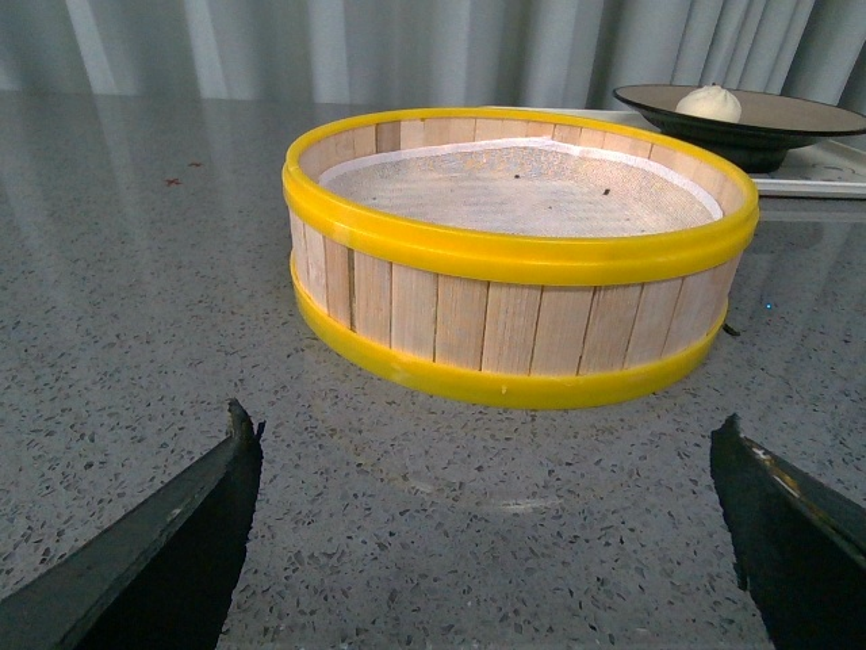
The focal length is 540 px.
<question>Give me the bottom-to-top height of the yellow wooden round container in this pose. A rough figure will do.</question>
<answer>6 cm</answer>
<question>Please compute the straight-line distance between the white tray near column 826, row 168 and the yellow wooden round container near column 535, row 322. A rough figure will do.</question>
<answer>52 cm</answer>
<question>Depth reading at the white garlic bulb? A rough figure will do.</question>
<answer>44 cm</answer>
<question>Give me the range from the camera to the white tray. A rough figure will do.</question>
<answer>53 cm</answer>
